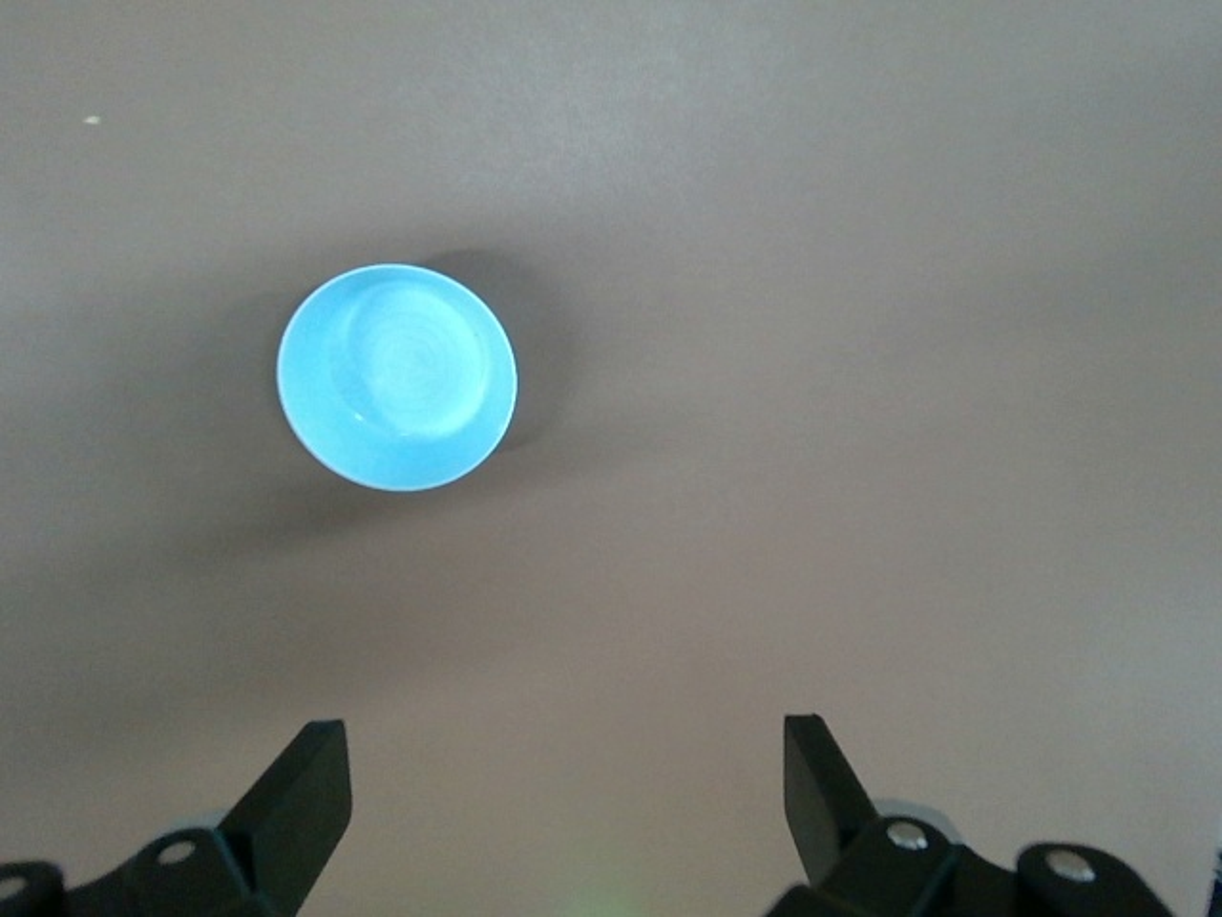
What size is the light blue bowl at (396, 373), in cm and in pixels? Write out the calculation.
Real span ≈ 12.3 cm
Opposite edges: (277, 377), (516, 377)
Span in pixels = 516 - 277 = 239 px
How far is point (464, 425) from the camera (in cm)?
43.3
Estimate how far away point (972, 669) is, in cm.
57.2
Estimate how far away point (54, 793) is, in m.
0.484
